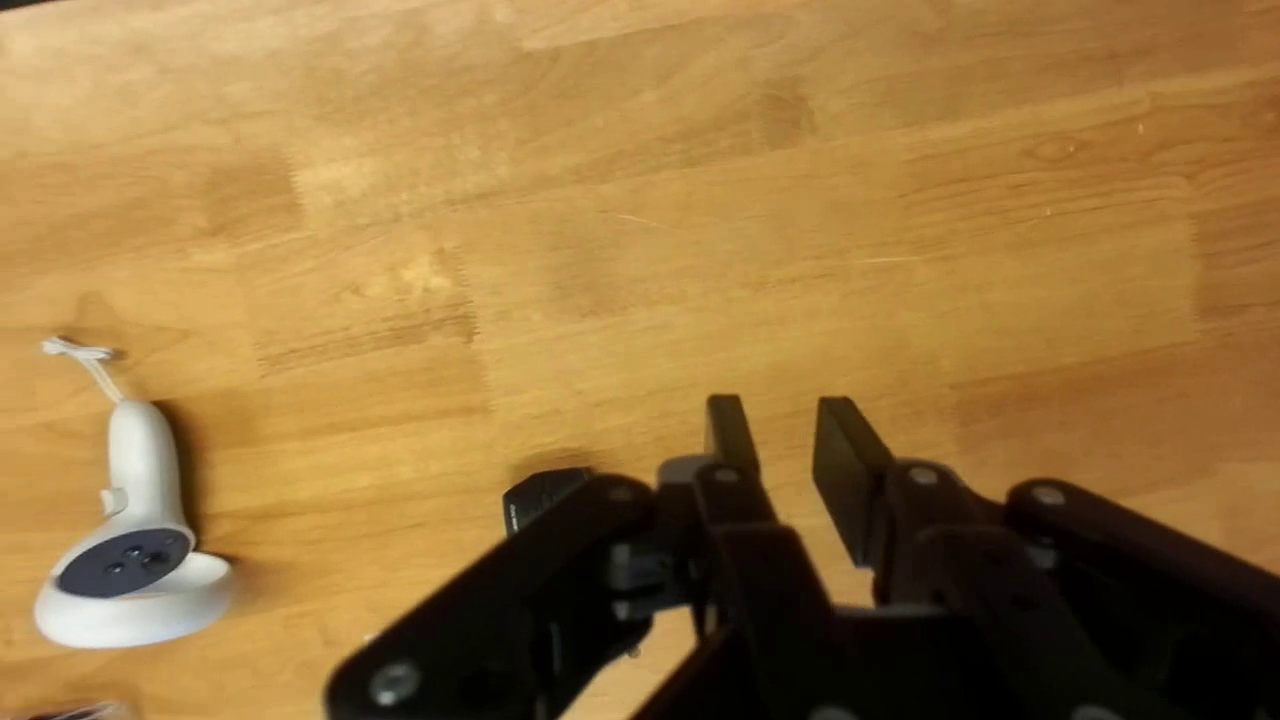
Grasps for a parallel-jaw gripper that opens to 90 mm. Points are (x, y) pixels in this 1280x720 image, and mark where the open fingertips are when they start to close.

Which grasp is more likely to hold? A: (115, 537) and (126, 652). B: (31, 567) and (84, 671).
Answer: A

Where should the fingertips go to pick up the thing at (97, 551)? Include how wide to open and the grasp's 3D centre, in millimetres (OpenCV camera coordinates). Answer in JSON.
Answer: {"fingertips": [[104, 477], [196, 460]], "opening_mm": 58, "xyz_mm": [-297, 63, 442]}

